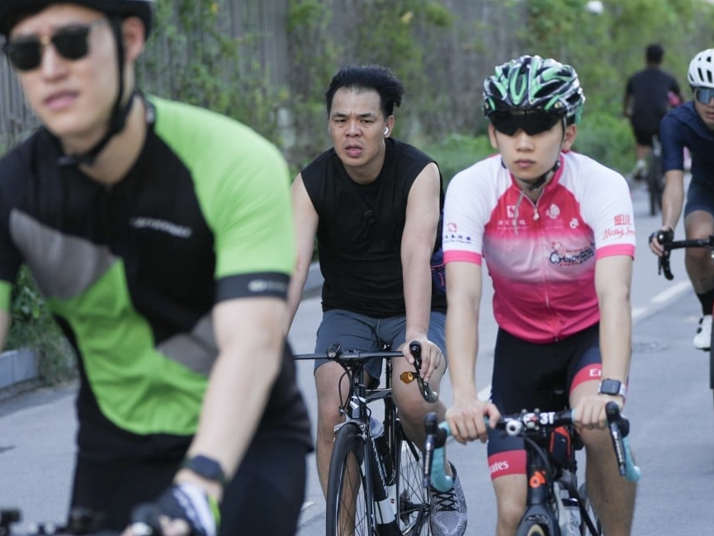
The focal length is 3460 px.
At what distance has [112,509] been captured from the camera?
6863 millimetres

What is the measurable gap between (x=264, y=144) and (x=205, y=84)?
2950 centimetres

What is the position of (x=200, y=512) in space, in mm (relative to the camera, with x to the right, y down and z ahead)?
(-253, 395, 5593)

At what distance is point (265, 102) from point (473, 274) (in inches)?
1131

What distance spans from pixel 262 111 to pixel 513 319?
1084 inches

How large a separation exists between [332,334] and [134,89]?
6070mm

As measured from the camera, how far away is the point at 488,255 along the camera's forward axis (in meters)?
10.5

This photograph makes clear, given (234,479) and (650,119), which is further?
(650,119)

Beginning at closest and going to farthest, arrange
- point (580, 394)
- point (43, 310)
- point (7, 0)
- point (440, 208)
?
1. point (7, 0)
2. point (580, 394)
3. point (440, 208)
4. point (43, 310)

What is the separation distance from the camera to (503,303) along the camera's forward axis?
1084 cm

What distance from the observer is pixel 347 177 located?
12.4 m

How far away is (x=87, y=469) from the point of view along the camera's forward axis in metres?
6.90

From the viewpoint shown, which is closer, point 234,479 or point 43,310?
point 234,479

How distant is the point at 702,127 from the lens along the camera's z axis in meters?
18.7

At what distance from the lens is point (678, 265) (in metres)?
34.3

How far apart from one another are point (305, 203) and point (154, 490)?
5.60 meters

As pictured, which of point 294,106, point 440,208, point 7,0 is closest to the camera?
point 7,0

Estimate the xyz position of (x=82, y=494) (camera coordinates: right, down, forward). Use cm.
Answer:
(-55, 45, 692)

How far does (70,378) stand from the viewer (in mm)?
24157

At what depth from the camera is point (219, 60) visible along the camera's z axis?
37536 millimetres

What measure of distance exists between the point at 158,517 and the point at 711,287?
44.8ft

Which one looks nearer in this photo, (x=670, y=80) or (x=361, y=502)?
(x=361, y=502)

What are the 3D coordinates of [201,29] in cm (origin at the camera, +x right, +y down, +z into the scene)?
(-165, -254, 3691)
